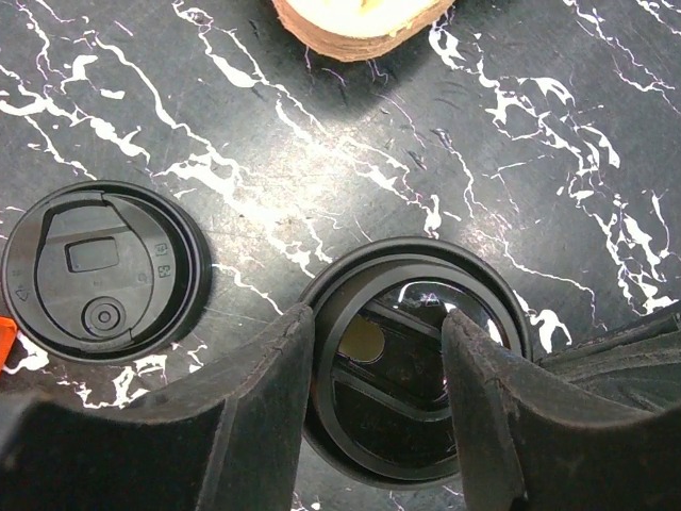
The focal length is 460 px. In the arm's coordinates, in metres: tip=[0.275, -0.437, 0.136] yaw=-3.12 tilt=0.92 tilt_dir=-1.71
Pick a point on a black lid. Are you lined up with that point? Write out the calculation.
Black lid: pixel (105, 266)
Going straight down, the gripper lands at: (376, 314)
Error right in the image ≈ -0.110 m
Error up in the image ≈ 0.016 m
Image right, in the arm's axes = (cos(yaw), sin(yaw)) = (cos(-3.12), sin(-3.12)) = (-1.000, -0.022)
Image up, in the arm's axes = (-sin(yaw), cos(yaw)) = (0.022, -1.000)
Move = error right × image right + error up × image up = -0.110 × (-1.000, -0.022) + 0.016 × (0.022, -1.000) = (0.110, -0.014) m
Target = tip + move = (0.275, -0.437) + (0.110, -0.014) = (0.385, -0.451) m
Distance to move = √(0.110² + (-0.014)²) = 0.111 m
Lined up (within 0.02 m)? 0.111 ≥ 0.02, so no
